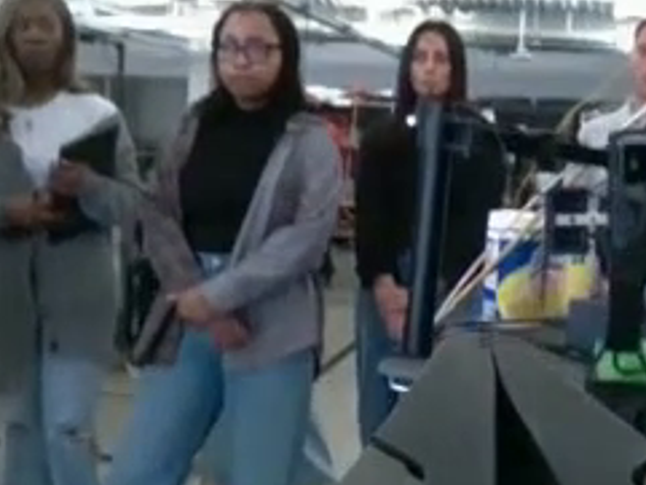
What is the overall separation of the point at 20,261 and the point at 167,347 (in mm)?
541

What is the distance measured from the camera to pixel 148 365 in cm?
205.3

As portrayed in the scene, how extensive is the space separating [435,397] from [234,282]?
5.739ft

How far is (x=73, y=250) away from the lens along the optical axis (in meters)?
2.271

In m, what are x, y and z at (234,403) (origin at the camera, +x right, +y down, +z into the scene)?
(-0.189, 0.354, 1.955)

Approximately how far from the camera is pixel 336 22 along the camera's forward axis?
4.169m

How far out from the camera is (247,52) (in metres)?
1.891

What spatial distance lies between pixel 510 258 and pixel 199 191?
83.0cm

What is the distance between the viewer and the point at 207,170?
6.329 feet

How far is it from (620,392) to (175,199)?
50.05 inches

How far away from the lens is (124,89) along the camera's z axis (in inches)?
174.03

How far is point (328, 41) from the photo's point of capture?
421.2cm

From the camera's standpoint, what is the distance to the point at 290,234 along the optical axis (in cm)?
184.5

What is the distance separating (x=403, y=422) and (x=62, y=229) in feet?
7.479

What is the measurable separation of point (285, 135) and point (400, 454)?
6.005 feet

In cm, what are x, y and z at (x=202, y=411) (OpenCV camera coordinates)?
(-26.9, 38.5, 203.1)

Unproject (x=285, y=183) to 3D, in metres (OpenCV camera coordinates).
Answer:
(-0.074, -0.125, 1.855)

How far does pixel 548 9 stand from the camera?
12.959ft
